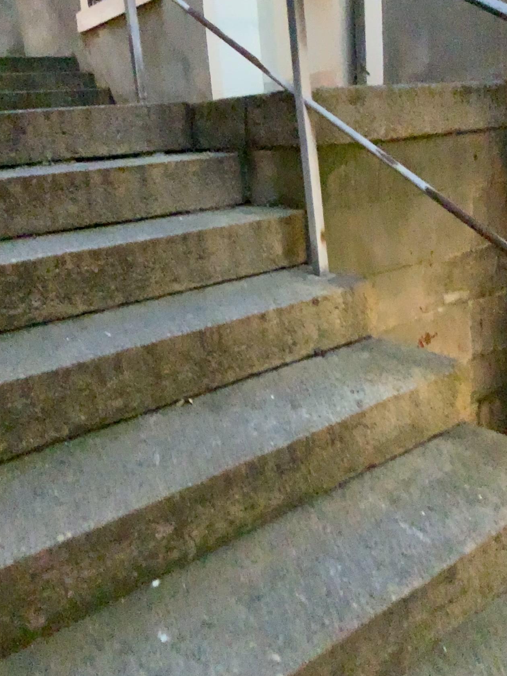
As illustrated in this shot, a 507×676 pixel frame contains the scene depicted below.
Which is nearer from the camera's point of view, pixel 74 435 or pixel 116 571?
pixel 116 571

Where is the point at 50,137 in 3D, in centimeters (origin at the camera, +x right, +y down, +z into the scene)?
(-66, -66, 210)

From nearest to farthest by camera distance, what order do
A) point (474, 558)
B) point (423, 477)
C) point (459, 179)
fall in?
point (474, 558) → point (423, 477) → point (459, 179)

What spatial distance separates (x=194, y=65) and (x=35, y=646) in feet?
13.0

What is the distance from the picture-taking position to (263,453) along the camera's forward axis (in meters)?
1.26

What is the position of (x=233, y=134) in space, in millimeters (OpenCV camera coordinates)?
(-68, -703, 2205)

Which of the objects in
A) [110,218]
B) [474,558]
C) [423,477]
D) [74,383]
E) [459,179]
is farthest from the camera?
[459,179]

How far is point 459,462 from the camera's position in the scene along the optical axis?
1474 mm

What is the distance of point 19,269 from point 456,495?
111cm

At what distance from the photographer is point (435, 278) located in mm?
2365

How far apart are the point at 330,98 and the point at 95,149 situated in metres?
0.81

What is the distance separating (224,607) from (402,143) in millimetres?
1647

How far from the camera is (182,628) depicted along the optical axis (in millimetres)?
1033

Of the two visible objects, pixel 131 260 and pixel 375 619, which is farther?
pixel 131 260

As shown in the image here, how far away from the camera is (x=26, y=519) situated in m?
1.08

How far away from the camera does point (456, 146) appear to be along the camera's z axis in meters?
2.29

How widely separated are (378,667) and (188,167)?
1.53 m

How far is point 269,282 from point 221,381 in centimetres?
44

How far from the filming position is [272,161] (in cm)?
207

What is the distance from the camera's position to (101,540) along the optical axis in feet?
3.51

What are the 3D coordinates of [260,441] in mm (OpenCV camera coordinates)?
(15, 210, 1290)

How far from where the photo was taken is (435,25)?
267 centimetres

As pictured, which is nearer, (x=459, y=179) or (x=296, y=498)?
(x=296, y=498)
